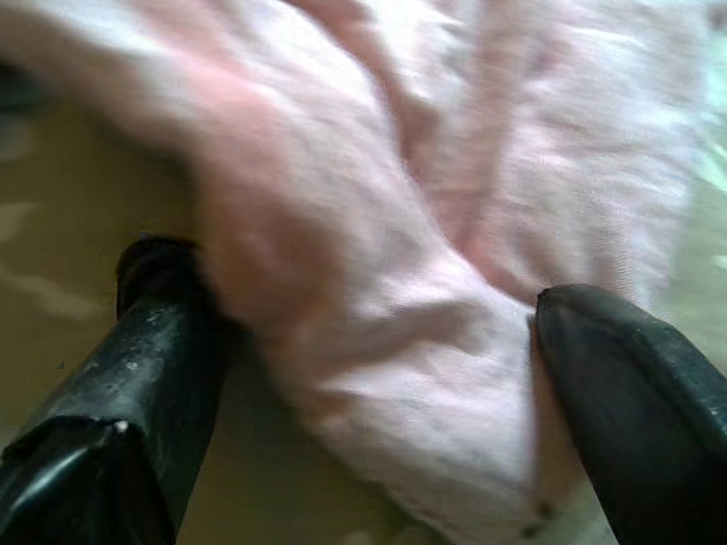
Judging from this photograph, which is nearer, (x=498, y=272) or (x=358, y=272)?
(x=358, y=272)

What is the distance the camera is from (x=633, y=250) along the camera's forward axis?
0.107m

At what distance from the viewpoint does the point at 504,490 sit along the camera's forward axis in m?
0.083

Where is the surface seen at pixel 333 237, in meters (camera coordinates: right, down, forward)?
(-0.004, -0.005, 0.064)

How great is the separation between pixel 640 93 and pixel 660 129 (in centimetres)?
1.0

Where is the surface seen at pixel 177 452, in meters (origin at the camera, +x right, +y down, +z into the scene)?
(-0.025, 0.025, 0.065)

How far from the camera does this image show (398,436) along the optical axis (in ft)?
0.255

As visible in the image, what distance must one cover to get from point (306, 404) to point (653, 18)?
0.128 m

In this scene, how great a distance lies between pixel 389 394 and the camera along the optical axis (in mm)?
78

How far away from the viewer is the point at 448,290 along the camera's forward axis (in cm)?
8.5

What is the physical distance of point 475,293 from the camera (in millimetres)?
92

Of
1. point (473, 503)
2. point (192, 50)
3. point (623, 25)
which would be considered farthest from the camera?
point (623, 25)

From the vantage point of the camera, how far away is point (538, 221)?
0.340 feet

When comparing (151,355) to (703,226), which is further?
(703,226)

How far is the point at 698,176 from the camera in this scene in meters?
0.120

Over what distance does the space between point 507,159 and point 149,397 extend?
0.085m

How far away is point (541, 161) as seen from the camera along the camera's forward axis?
0.106 m

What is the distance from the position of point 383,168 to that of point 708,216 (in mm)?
98

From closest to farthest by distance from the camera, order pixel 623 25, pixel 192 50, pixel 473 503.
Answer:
pixel 192 50 → pixel 473 503 → pixel 623 25

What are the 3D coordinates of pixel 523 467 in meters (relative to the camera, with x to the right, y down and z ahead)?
(0.029, 0.035, 0.086)

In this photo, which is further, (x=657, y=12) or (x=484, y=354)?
(x=657, y=12)

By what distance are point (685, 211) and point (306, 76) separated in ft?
0.333
